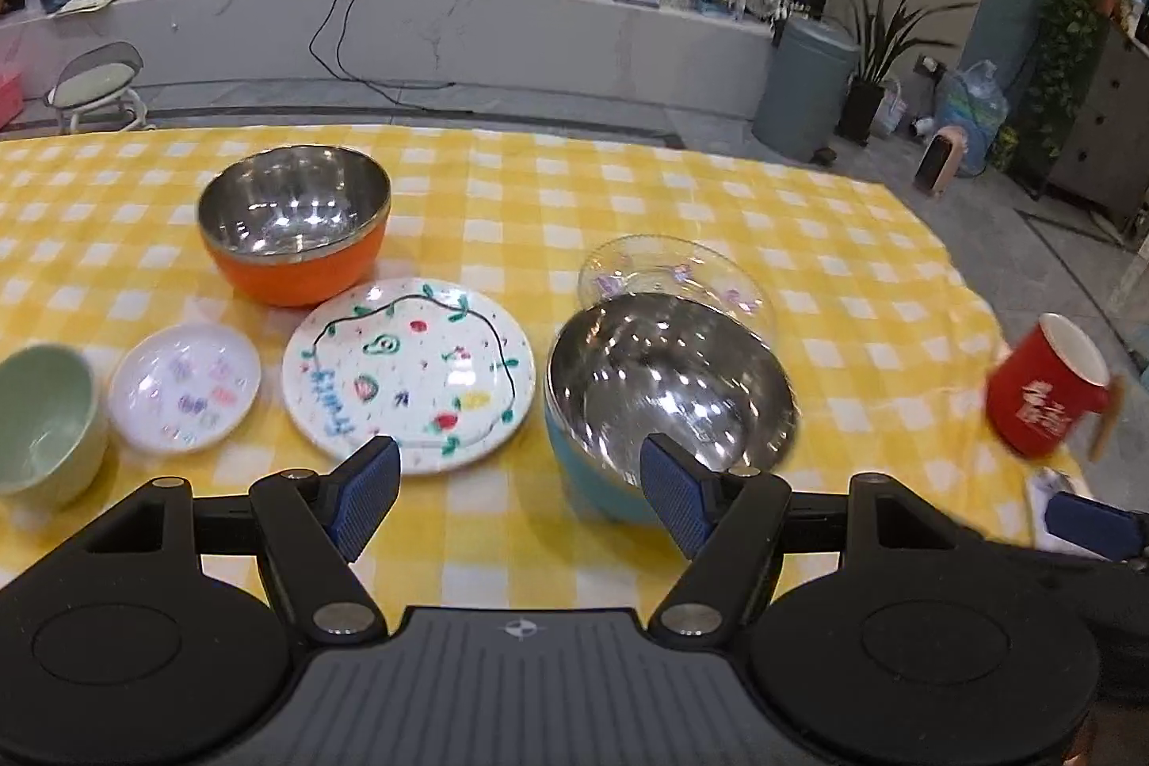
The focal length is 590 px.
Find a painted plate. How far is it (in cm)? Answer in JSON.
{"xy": [410, 375], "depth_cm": 33.6}
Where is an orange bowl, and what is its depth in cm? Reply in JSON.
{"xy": [295, 225], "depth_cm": 37.7}
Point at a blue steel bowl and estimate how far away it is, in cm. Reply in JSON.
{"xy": [668, 403], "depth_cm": 29.5}
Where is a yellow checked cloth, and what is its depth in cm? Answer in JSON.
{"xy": [597, 189], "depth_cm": 51.8}
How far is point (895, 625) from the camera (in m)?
0.05
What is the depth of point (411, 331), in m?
0.36
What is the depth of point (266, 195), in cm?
37.2
